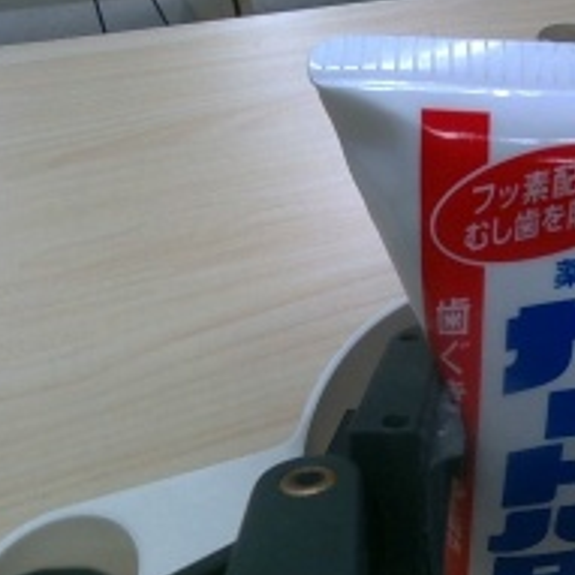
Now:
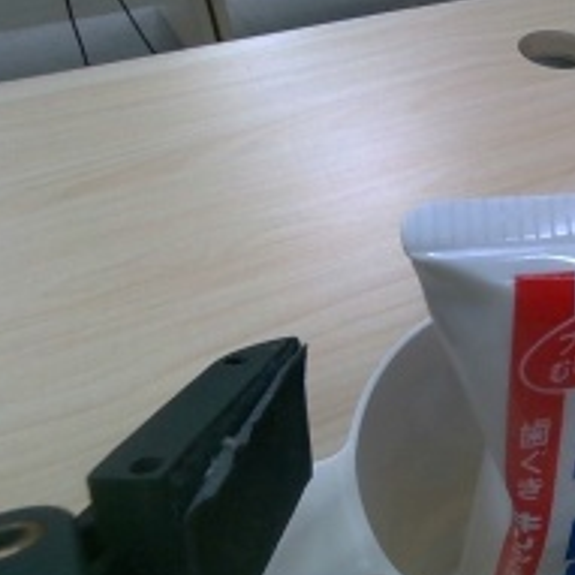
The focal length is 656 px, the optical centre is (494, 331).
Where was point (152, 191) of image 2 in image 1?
[144, 164]
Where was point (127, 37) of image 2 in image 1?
[148, 17]
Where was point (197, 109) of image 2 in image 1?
[199, 84]
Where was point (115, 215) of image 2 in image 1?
[104, 186]
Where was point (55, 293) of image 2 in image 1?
[32, 263]
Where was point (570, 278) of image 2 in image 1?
moved
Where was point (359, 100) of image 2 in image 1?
hidden
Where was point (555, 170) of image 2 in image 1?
hidden
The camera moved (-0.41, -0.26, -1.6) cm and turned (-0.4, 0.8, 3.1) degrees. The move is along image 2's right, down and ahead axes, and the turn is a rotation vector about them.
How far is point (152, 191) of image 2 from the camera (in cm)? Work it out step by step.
In image 1: (144, 164)
Lens distortion: small
With the camera's turn undone = (144, 164) rotated by (0.4, -0.8, -3.1) degrees = (123, 177)
Disparity in x = 123 - 152 = -29 px
Pixels from centre = 123 - 494 = -371 px
Depth = (focal length * move right - pixels from centre * move ahead) / disparity = (656 * (-0.41) - (-371) * (-1.6)) / (-29) = (-268.96 - 593.6) / (-29) = -862.56 / (-29) = 29.7 cm
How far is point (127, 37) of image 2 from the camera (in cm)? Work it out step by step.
In image 1: (148, 17)
Lens distortion: small
With the camera's turn undone = (148, 17) rotated by (0.4, -0.8, -3.1) degrees = (118, 29)
Disparity in x = 118 - 127 = -9 px, too small to triangulate
Depth by eye: about 122.0 cm
